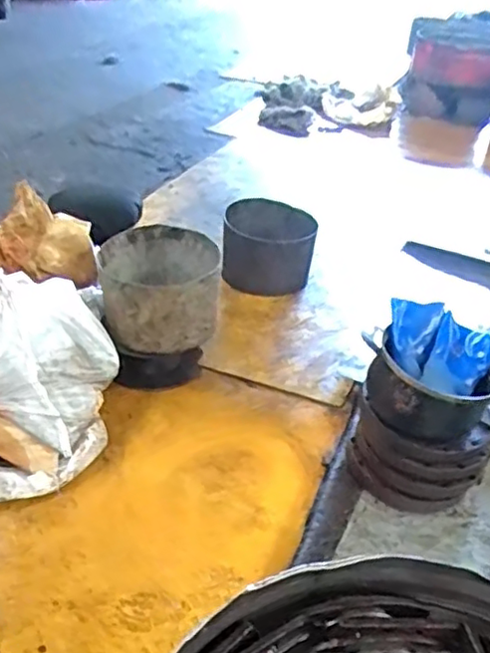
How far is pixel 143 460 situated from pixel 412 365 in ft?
1.911

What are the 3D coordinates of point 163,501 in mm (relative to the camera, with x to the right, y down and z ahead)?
(-166, 355, 1245)

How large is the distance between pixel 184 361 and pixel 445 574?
103.8cm

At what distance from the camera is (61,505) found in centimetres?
119.4

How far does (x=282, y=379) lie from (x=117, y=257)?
1.687ft

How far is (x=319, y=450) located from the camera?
140.9cm

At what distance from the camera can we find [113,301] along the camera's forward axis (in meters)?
1.409

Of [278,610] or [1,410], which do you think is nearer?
[278,610]

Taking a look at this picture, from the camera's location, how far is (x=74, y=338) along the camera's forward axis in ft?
4.421

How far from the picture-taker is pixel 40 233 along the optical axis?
1.490 metres

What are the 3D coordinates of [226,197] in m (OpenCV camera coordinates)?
(-0.079, -0.472, 2.530)

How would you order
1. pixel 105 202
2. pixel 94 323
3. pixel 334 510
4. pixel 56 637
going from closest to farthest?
pixel 56 637, pixel 334 510, pixel 94 323, pixel 105 202

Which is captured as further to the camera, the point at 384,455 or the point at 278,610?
the point at 384,455

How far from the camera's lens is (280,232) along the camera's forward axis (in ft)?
6.351

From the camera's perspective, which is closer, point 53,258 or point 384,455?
point 384,455

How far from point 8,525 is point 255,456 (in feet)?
1.747

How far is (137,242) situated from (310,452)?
657 mm

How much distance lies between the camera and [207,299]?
4.862 ft

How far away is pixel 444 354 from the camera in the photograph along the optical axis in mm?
1256

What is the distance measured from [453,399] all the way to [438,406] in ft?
0.103

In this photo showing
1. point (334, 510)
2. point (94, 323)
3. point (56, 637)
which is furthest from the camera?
point (94, 323)

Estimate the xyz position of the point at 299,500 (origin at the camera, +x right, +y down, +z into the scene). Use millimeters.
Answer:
(109, 360, 1282)

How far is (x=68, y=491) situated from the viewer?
123.1cm
